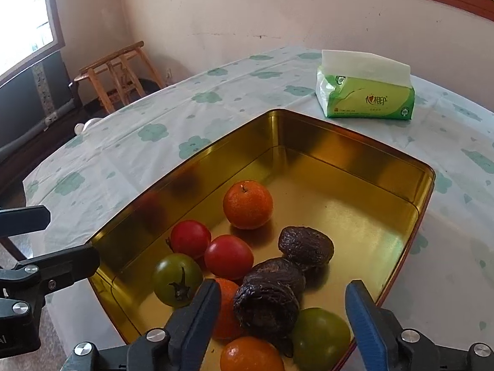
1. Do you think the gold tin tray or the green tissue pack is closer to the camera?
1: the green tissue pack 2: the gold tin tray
2
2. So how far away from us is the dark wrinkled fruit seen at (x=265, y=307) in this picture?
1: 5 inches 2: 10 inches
1
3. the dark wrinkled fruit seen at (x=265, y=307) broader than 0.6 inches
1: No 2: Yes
2
